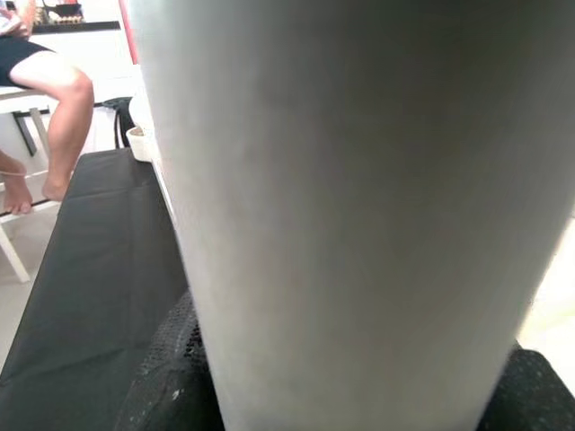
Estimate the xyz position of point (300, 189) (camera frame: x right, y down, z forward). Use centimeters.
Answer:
(0.2, -0.3, 4.5)

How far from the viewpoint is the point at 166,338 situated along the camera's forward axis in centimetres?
6.6

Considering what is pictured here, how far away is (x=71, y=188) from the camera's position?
486 mm

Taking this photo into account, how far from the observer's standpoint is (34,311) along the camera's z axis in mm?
296

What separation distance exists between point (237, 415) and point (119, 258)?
0.331m

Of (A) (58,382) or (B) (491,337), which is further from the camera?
(A) (58,382)

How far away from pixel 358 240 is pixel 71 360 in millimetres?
287

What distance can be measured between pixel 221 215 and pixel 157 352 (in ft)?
0.104

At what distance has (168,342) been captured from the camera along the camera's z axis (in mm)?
65

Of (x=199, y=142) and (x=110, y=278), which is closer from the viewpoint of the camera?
(x=199, y=142)

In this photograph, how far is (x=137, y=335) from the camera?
278mm

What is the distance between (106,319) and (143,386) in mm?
268

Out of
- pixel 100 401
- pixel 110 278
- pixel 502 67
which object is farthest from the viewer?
pixel 110 278

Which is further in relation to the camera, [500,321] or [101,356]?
[101,356]

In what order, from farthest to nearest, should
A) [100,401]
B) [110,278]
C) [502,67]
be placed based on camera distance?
[110,278] > [100,401] > [502,67]

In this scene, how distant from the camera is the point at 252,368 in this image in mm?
61

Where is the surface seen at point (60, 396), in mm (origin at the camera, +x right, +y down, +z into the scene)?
(-148, 120, 237)

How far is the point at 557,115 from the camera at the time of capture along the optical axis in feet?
0.137

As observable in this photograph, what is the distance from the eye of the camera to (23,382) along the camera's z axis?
0.243 metres

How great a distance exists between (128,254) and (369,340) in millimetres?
352

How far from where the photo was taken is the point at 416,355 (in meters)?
0.056

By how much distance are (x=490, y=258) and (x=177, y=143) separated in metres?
0.045

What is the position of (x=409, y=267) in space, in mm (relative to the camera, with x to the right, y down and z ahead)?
(16, 7, 48)
